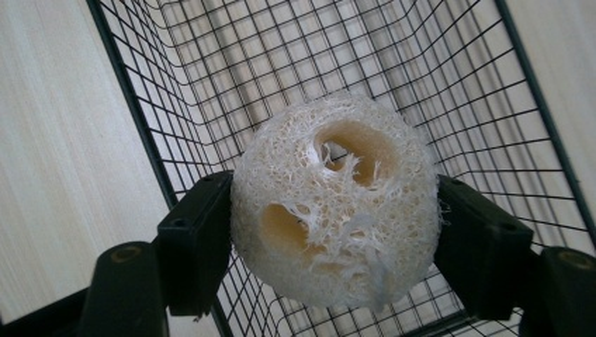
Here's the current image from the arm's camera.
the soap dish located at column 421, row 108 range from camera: not in frame
pixel of the loofah: column 336, row 211
